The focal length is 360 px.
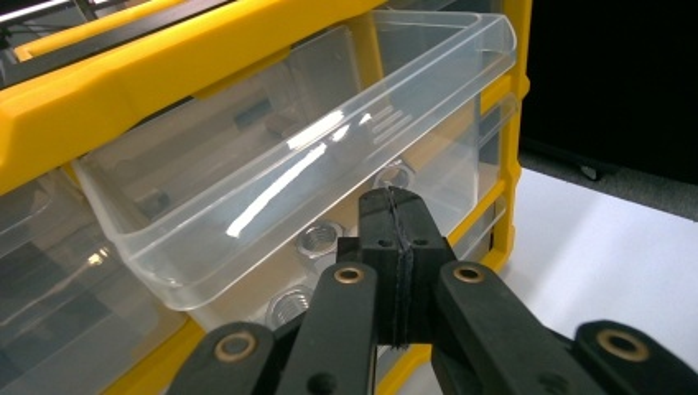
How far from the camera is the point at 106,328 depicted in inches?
4.80

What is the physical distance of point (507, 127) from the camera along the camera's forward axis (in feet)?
0.899

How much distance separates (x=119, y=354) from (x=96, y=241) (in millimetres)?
48

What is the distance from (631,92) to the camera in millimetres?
919

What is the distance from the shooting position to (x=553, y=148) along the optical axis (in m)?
1.192

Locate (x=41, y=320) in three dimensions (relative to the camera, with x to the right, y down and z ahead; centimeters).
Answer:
(-9.3, 3.7, 10.7)

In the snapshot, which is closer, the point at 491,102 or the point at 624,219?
the point at 491,102

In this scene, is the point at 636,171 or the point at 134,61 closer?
the point at 134,61

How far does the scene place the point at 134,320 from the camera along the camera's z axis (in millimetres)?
128

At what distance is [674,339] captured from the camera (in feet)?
0.960

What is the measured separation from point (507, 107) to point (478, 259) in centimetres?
16.1

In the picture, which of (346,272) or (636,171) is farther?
(636,171)

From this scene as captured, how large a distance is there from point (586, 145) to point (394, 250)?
1268 mm

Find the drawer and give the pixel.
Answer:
[288, 165]

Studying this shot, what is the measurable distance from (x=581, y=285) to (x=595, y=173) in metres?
0.999

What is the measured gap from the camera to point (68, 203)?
3.83 inches

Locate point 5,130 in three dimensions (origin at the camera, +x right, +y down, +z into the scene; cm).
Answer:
(-7.6, -1.5, 7.8)

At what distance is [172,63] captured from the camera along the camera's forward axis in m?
0.099
